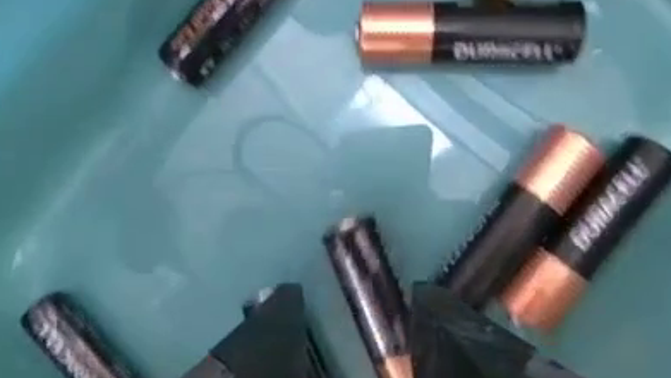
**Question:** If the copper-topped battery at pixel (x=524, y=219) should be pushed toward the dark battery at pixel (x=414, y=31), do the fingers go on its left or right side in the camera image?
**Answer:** right

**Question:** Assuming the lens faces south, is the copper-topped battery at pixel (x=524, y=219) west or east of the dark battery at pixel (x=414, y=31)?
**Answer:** west

